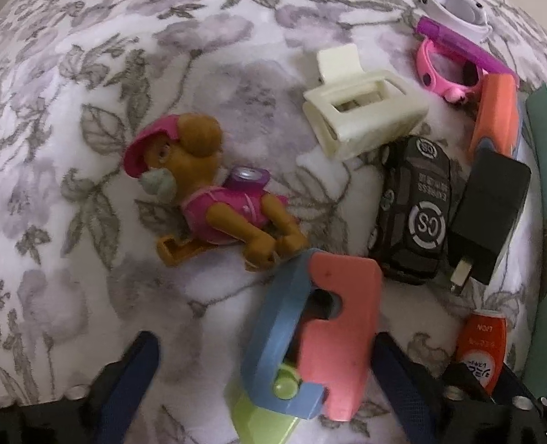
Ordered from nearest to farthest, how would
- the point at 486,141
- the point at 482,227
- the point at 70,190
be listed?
the point at 482,227
the point at 486,141
the point at 70,190

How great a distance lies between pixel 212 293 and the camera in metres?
0.122

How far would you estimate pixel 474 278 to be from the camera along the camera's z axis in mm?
122

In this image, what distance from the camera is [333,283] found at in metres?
0.102

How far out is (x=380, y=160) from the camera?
0.134 meters

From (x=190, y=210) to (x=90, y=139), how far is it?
0.329 ft

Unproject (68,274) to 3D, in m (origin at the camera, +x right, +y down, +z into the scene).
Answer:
(-0.113, 0.026, 0.123)

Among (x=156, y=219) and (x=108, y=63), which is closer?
(x=156, y=219)

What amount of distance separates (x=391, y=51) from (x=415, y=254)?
13.8cm

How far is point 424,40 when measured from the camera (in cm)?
13.8

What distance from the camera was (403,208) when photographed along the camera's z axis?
0.106 meters

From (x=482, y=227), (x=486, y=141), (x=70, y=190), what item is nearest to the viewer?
(x=482, y=227)

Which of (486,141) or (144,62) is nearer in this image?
(486,141)

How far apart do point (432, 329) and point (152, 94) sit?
0.656 feet

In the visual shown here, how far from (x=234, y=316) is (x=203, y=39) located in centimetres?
16.9

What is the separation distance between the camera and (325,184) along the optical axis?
13.1 cm

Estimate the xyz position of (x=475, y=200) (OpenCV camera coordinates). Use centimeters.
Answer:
(8.7, -1.2, 9.8)

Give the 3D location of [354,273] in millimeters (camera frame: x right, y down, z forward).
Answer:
(31, 19, 102)

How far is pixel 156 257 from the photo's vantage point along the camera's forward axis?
125 millimetres

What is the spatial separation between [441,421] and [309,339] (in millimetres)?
58

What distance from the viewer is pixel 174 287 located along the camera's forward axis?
4.82 inches

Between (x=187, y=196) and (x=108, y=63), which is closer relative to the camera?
(x=187, y=196)

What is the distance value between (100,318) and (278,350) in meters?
0.094
